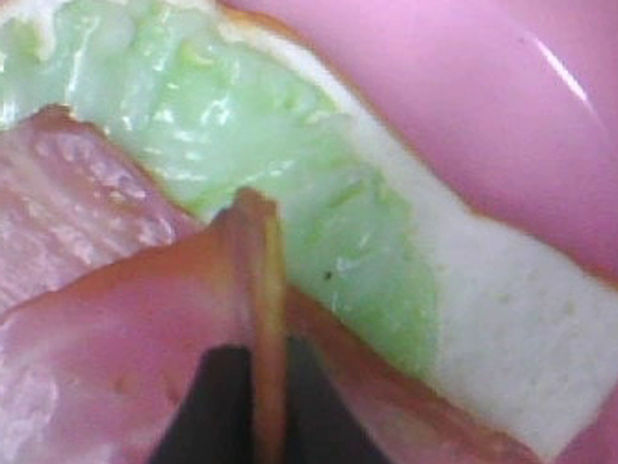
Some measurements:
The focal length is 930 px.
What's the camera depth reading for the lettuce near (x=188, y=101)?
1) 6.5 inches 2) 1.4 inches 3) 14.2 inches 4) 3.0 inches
1

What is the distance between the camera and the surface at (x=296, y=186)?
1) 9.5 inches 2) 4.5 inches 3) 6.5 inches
3

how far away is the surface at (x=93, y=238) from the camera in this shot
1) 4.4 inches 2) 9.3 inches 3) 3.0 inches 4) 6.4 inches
4

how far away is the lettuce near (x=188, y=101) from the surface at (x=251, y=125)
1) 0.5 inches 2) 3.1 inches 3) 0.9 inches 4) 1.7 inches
1

